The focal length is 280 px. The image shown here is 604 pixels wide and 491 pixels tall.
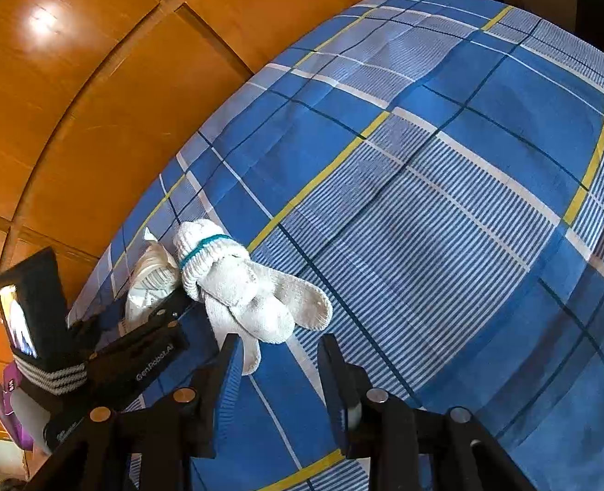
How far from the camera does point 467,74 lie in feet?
0.587

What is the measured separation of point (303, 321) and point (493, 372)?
0.378 feet

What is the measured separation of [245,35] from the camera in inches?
11.98

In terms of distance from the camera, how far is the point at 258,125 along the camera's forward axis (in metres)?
0.271

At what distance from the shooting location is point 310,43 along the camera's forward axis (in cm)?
30.1

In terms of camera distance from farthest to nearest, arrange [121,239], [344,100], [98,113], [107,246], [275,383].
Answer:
[107,246] > [121,239] > [98,113] > [344,100] > [275,383]

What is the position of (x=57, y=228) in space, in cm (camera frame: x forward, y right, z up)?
(30.7, -36.3, 3.4)

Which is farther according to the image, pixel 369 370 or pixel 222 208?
pixel 222 208

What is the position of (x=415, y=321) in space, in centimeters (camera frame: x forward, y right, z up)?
(14.1, 6.2, -4.0)

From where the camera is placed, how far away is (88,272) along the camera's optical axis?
1.255 ft

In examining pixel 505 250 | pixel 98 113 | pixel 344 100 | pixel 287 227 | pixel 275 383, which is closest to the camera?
pixel 505 250

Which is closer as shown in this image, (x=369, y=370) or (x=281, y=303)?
(x=369, y=370)

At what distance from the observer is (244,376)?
0.175m

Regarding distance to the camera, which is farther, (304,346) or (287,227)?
(287,227)

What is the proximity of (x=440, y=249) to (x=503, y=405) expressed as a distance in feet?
0.308

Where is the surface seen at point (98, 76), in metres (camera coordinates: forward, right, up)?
(0.232, -0.240, 0.214)

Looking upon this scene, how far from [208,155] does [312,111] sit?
0.418 ft

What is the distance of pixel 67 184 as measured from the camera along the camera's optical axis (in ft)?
0.935

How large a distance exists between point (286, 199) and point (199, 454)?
0.602ft

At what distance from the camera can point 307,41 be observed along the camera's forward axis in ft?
1.004

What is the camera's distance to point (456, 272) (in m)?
0.140

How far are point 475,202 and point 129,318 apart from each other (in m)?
0.275

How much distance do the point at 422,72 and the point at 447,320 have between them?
206mm
